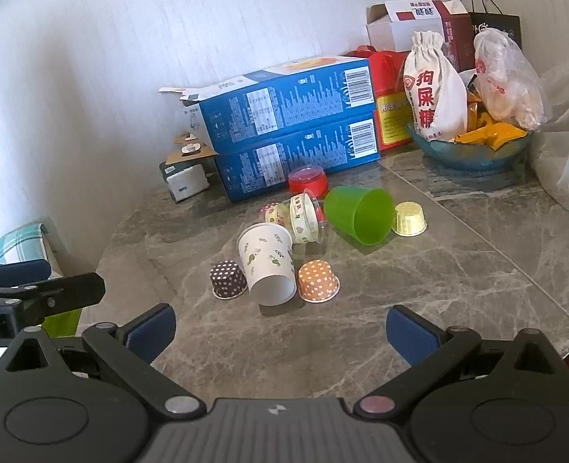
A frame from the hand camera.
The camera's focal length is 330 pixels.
Out of the surface at x=88, y=319 and the surface at x=121, y=63, closest to the camera is the surface at x=88, y=319.
Looking through the camera, the surface at x=227, y=357 is about 33.4 centimetres away.
From where the picture was taken, the surface at x=299, y=124 is about 57.2 centimetres away.
